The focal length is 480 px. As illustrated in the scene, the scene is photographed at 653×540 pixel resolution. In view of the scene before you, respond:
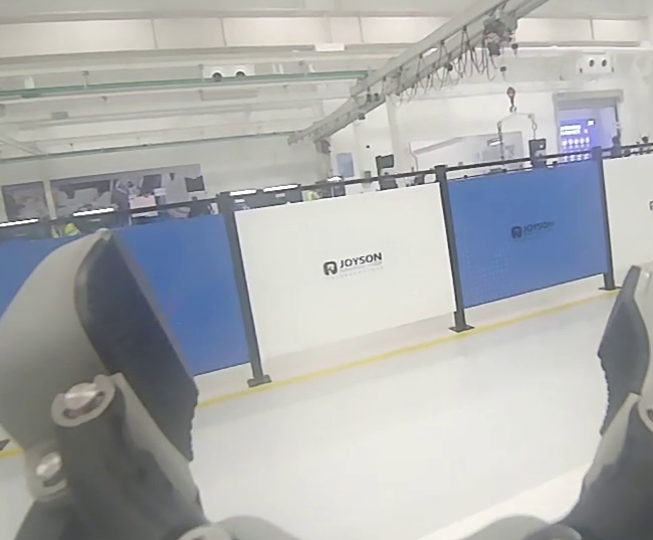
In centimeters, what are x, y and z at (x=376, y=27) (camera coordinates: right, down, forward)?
(58.4, -291.0, 561.0)

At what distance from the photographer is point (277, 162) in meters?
5.719

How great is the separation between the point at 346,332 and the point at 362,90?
337.7 centimetres

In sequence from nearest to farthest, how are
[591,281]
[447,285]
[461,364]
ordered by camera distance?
[461,364] → [447,285] → [591,281]

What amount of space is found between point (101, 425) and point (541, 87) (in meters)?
5.955

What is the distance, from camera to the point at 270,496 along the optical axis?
195.3 cm

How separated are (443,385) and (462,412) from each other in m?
0.329

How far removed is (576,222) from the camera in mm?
3551

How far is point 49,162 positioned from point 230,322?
3485mm

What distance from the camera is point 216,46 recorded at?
5424 mm

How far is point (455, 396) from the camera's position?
2457 millimetres

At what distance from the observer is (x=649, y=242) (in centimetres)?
373.7

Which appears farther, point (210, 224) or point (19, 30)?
point (19, 30)

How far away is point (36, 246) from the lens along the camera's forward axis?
274.4cm

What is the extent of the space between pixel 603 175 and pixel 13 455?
4311 millimetres

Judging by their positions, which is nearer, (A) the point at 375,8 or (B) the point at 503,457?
(B) the point at 503,457

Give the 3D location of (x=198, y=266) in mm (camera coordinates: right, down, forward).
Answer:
(-760, -20, 2999)

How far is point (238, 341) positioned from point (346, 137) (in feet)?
11.043

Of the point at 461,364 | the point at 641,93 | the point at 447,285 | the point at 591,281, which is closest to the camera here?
the point at 461,364

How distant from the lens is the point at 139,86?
211.06 inches

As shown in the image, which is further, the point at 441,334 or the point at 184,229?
the point at 441,334

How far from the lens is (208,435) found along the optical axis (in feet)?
8.457

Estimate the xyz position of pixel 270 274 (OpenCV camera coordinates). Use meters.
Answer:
(-0.349, 0.024, 3.146)
